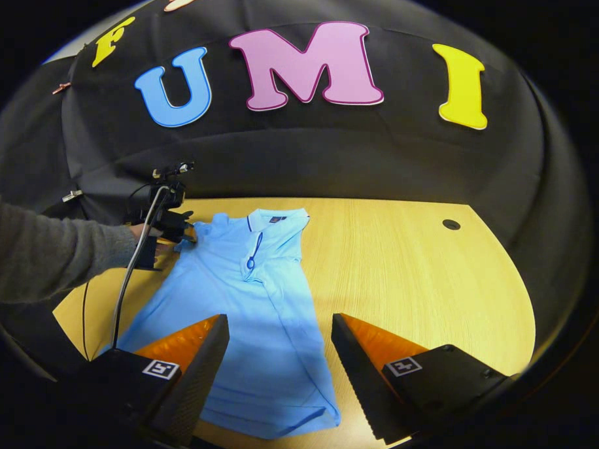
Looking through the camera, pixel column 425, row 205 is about 57.7cm away.
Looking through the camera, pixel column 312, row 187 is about 64.7cm away.
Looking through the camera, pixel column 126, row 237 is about 26.9cm away.
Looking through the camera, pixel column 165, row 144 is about 54.0cm away.
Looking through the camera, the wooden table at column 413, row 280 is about 33.0cm away.
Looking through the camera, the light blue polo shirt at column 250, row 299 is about 31.9cm away.
